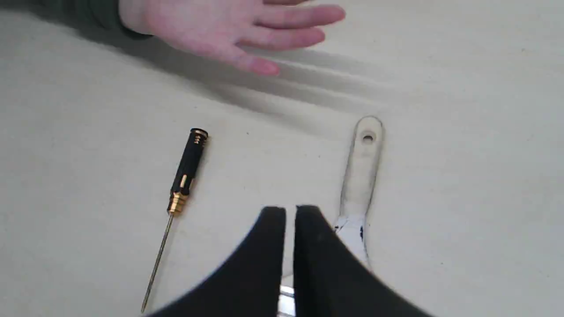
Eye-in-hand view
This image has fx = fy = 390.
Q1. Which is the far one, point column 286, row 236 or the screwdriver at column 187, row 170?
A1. the screwdriver at column 187, row 170

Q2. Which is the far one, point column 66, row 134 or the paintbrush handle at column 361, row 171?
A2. point column 66, row 134

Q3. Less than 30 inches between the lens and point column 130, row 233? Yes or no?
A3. yes

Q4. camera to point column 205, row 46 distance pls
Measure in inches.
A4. 13.6 inches

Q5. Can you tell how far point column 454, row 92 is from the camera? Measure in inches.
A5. 14.5 inches

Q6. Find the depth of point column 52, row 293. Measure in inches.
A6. 14.1 inches

